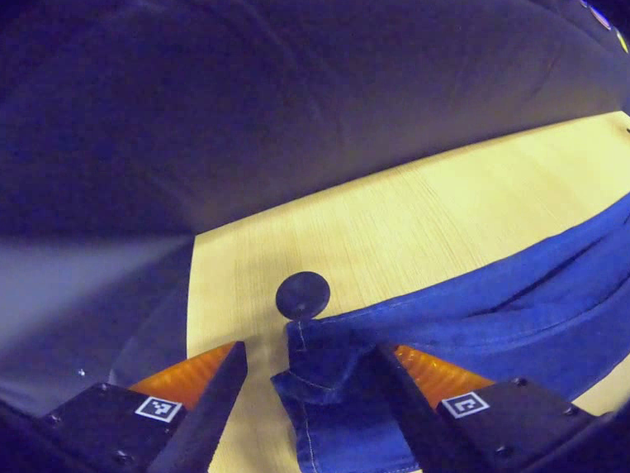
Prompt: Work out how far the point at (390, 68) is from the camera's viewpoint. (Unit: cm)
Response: 17.1

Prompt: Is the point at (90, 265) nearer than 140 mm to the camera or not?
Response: No.

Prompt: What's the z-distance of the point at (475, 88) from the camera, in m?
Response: 0.203

